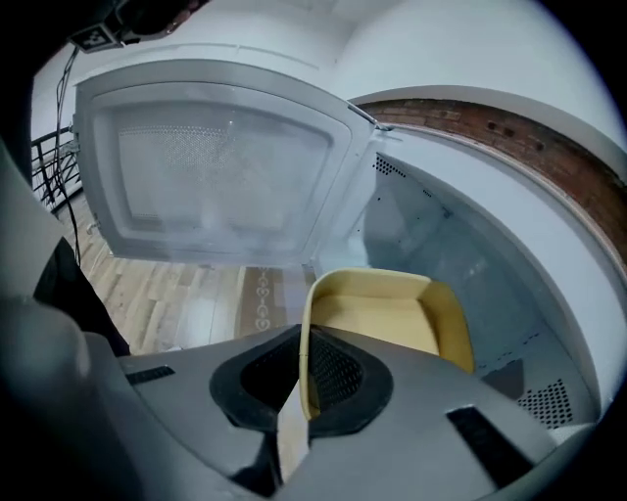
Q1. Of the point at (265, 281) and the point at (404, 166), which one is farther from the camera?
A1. the point at (265, 281)

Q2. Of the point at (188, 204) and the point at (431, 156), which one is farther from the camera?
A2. the point at (188, 204)

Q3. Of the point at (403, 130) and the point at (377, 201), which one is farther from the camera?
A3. the point at (377, 201)

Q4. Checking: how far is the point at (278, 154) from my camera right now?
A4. approx. 140 mm

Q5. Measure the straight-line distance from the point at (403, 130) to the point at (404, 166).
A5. approx. 40 mm

